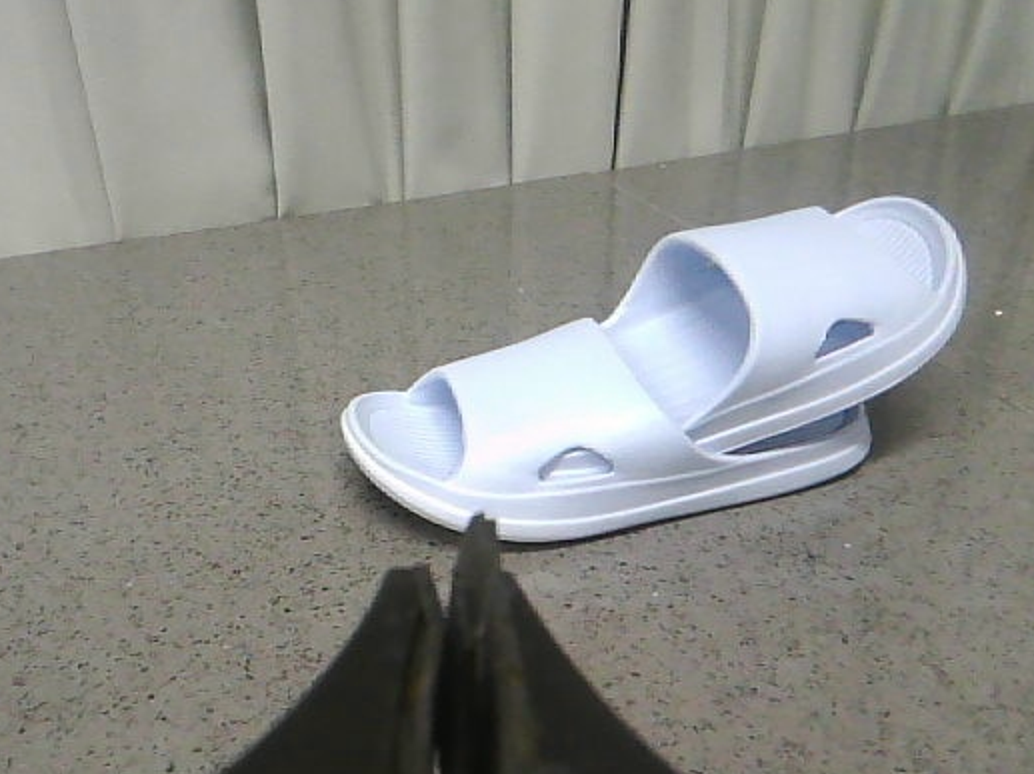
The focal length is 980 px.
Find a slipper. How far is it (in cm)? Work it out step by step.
Location: (719, 393)
Endpoints: (348, 448), (961, 312)
Span in pixels = √((961 − 348)² + (448 − 312)²) = 628 px
Actual span ≈ 26.0 cm
Distance from the camera = focal length × actual span ÷ span in pixels = 980 × 26.0 ÷ 628 = 40.6 cm
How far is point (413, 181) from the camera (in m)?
0.759
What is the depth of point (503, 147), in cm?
78.2
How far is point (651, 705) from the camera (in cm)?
32.3
